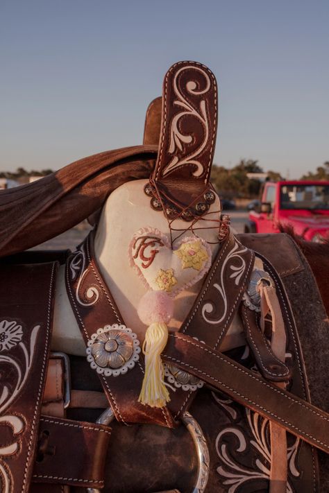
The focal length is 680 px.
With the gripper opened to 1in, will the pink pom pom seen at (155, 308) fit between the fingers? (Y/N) N
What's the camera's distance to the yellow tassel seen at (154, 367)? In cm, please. Looks like 67.1cm.
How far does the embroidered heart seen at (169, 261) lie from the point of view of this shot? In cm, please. Around 71.5cm.
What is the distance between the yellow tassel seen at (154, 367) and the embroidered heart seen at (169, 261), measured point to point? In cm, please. I get 11.4cm.
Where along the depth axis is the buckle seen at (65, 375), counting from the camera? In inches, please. Roughly 27.5in from the viewpoint.
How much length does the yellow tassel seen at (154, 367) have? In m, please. 0.083m or so.
